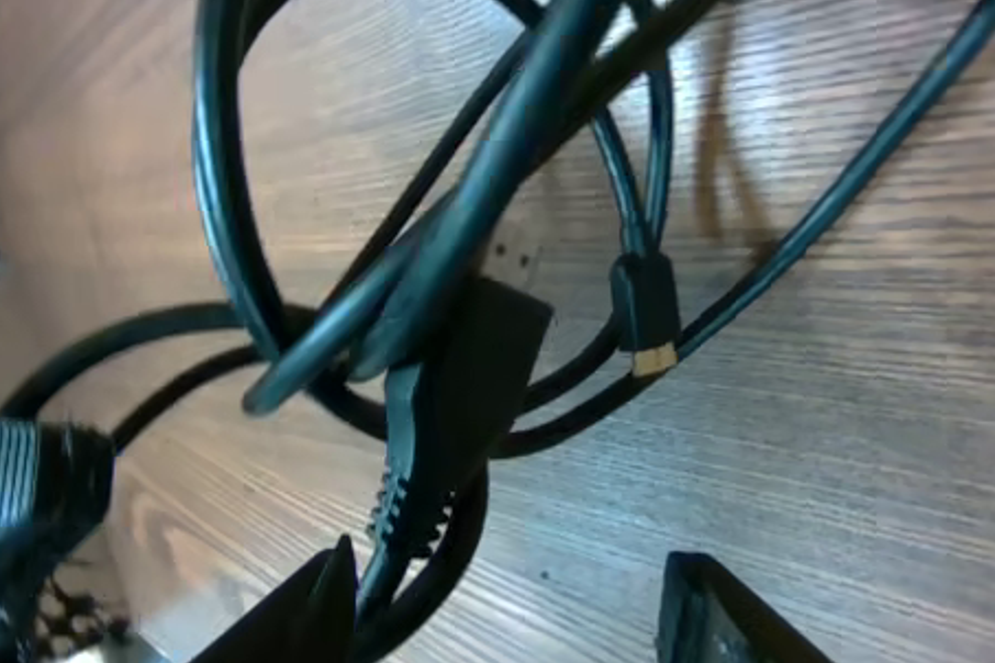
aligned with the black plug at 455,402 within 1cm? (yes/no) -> no
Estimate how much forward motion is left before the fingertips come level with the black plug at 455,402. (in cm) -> 1.2
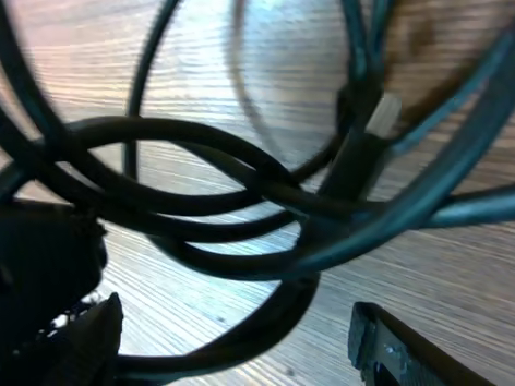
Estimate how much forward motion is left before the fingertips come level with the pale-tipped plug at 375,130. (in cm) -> 3.4
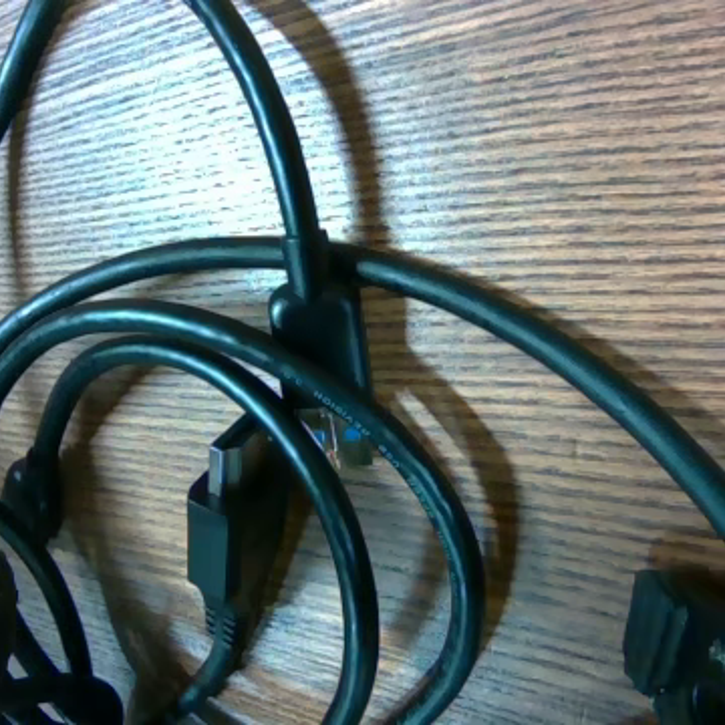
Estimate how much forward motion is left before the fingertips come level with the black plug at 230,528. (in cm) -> 2.0
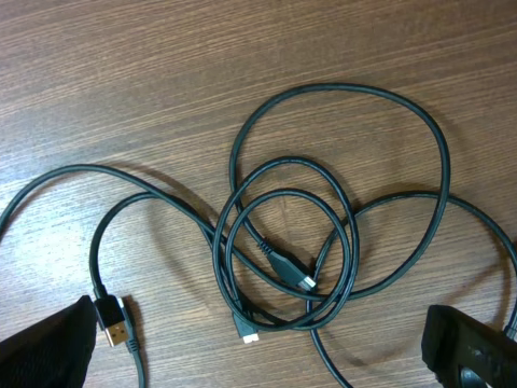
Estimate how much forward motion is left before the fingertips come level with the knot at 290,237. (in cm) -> 16.4
